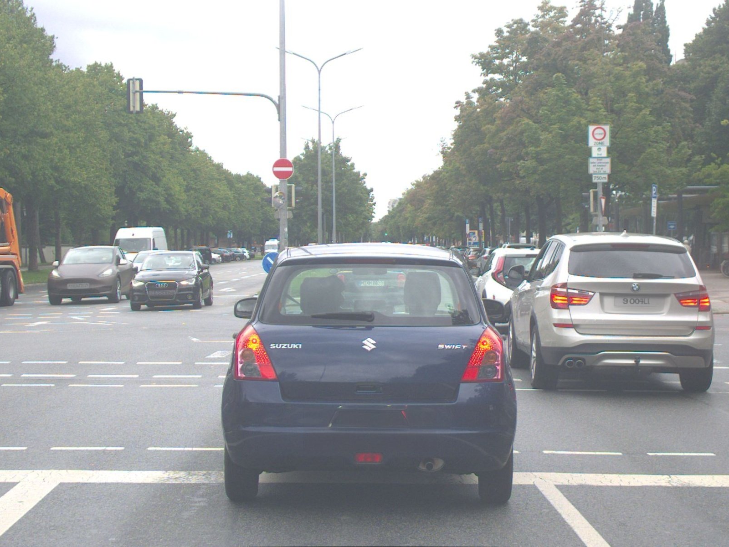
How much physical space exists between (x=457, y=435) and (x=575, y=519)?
1019 mm

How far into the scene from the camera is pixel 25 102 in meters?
62.1

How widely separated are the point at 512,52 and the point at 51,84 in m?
22.8

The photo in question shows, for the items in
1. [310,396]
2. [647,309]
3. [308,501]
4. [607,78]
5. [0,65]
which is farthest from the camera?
[607,78]

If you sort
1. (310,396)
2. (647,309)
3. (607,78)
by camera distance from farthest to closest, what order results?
(607,78)
(647,309)
(310,396)

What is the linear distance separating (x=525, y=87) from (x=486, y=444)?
71.0m

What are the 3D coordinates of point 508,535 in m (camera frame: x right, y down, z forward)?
(0.76, 1.37, 8.24)

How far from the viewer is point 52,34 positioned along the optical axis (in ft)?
254

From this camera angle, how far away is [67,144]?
2797 inches

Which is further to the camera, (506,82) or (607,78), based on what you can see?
(506,82)

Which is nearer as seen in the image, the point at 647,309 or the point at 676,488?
the point at 676,488

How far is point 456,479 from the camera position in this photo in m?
8.39

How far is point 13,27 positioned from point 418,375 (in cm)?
5943

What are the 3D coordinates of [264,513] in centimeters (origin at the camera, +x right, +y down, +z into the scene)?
(-55, 132, 863)

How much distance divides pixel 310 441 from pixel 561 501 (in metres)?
1.92

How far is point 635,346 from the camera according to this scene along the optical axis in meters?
15.2

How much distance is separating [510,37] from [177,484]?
71.3 metres

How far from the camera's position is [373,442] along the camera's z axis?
827 cm

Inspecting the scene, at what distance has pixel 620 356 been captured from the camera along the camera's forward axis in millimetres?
15205

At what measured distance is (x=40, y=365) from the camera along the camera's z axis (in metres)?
19.0

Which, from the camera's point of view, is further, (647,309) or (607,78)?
(607,78)

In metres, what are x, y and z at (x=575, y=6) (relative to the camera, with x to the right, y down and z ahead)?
(9.54, -11.99, 70.63)

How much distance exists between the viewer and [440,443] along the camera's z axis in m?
8.19
